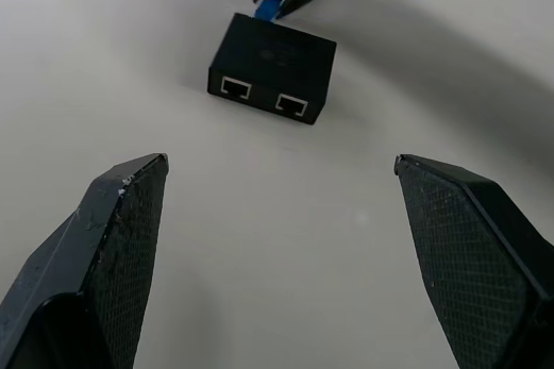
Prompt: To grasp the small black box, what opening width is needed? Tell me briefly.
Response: Something like 5.4 centimeters.

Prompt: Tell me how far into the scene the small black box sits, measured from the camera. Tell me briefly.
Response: Estimated at 19.8 centimeters.

